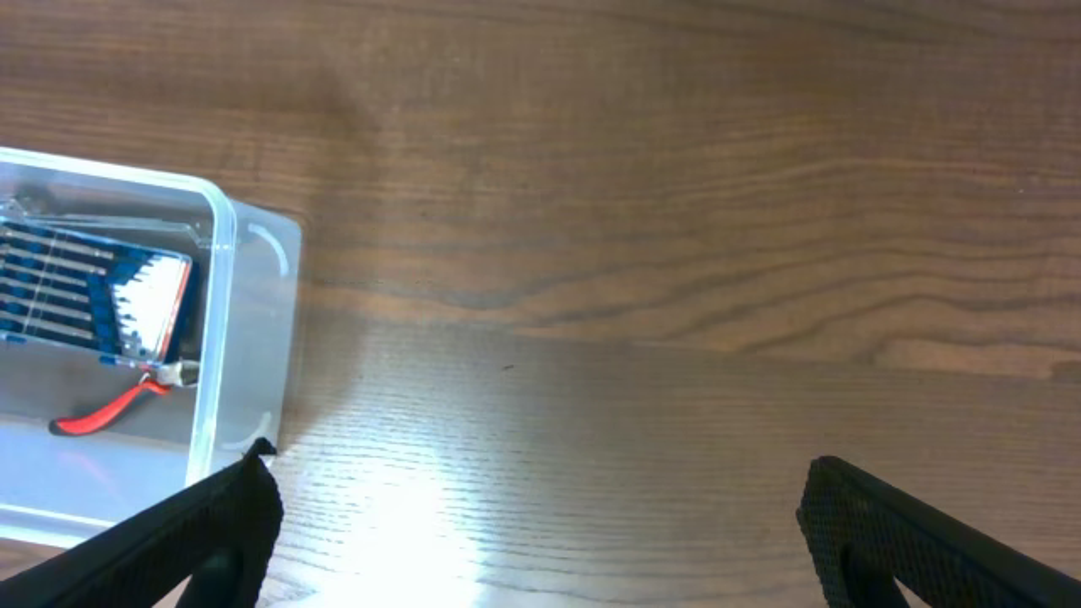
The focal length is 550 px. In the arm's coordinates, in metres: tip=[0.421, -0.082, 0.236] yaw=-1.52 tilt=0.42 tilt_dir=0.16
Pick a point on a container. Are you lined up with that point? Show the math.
Container: at (80, 482)
Where the gripper would land: (557, 353)
Gap right in the picture ≈ -0.321 m
Gap up in the picture ≈ -0.091 m
Picture right, in the arm's axes = (cos(yaw), sin(yaw)) = (cos(-1.52), sin(-1.52)) = (0.051, -0.999)
Picture up, in the arm's axes = (-sin(yaw), cos(yaw)) = (0.999, 0.051)
Move = gap right * picture right + gap up * picture up = -0.321 * (0.051, -0.999) + (-0.091) * (0.999, 0.051) = (-0.107, 0.316) m
New position = tip + move = (0.421, -0.082) + (-0.107, 0.316) = (0.314, 0.234) m
Distance to move = sqrt((-0.107)^2 + 0.316^2) = 0.334 m
Lined up (within 0.02 m)? 0.334 >= 0.02, so no
